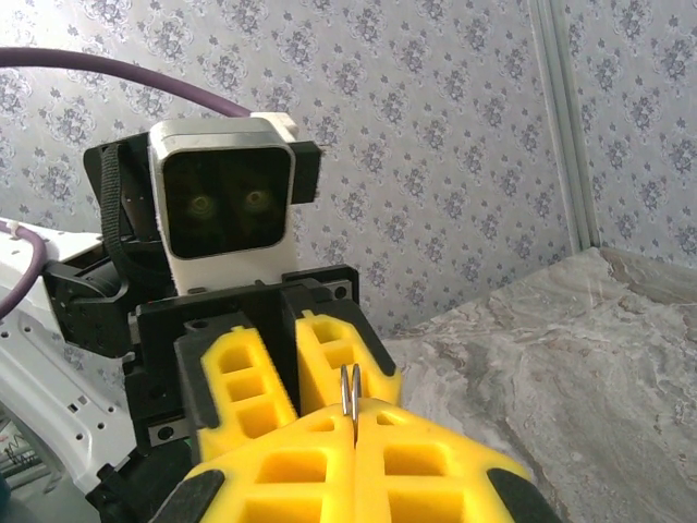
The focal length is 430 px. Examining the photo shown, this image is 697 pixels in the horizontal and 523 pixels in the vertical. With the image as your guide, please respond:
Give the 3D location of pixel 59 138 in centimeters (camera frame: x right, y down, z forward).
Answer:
(-41.8, -17.7, 60.6)

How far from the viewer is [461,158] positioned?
75.1 cm

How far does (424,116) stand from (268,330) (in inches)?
25.06

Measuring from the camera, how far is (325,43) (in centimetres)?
65.6

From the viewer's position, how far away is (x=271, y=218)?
15.8 centimetres

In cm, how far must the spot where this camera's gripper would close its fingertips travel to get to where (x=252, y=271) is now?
8.8

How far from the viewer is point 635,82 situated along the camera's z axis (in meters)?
0.623

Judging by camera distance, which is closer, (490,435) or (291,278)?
(291,278)

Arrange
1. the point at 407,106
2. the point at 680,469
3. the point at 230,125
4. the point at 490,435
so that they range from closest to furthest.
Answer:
the point at 230,125
the point at 680,469
the point at 490,435
the point at 407,106

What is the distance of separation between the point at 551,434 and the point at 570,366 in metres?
0.114

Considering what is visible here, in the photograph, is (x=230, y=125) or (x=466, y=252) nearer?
(x=230, y=125)

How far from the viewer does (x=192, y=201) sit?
14.0 centimetres

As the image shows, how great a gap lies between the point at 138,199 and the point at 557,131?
0.769 meters

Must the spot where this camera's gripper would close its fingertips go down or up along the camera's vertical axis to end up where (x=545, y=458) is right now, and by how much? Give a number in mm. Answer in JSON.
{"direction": "down", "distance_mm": 161}

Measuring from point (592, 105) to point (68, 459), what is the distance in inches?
33.98

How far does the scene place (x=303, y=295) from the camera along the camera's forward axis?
0.162 m

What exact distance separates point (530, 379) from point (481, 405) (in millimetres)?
72

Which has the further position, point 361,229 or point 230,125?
point 361,229

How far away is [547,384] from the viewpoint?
1.678ft

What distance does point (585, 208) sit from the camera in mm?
805

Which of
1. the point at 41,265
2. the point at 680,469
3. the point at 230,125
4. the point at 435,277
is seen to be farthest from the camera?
the point at 435,277

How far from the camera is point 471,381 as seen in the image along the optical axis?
0.561m

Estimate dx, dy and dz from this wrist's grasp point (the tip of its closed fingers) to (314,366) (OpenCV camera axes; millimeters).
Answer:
(-12, -3, 40)

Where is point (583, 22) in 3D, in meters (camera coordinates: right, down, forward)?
(0.370, -0.380, 0.668)

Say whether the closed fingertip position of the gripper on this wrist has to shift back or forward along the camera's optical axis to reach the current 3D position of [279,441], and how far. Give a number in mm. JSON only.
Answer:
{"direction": "back", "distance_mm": 21}

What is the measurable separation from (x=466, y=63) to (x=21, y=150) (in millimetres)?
696

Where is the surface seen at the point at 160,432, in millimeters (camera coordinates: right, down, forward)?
(-74, 66, 164)
